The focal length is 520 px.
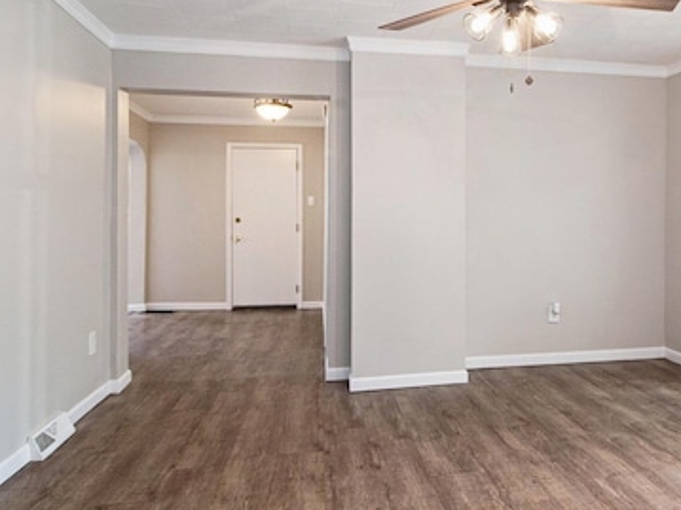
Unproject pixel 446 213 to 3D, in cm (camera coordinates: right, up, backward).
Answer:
(77, 30, -359)

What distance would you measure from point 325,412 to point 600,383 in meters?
1.93

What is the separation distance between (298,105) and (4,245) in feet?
13.0

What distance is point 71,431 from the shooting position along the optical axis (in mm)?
3105

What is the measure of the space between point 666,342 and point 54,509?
13.7 ft

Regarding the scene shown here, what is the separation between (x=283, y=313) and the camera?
6.79 m

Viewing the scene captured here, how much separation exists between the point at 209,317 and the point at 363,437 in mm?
4193

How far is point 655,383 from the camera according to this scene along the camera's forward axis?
11.0 ft

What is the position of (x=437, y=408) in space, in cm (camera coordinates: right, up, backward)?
(62, -96, -319)

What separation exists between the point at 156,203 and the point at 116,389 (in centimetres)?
368

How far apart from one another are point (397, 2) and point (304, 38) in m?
0.91

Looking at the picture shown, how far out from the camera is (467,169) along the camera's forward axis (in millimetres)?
3919

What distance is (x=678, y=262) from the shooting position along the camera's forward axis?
3764 millimetres

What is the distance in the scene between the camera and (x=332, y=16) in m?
3.15

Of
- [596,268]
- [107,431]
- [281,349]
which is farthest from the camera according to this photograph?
[281,349]

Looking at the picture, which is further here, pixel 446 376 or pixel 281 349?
pixel 281 349

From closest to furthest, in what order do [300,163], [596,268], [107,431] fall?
[107,431]
[596,268]
[300,163]

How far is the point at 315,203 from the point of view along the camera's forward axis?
7.09m

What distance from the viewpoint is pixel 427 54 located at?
11.6 feet

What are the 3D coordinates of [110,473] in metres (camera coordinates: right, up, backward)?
(-1.01, -0.99, -2.61)

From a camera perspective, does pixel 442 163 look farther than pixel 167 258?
No

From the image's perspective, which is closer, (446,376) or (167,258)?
(446,376)

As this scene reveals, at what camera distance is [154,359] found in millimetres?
4748
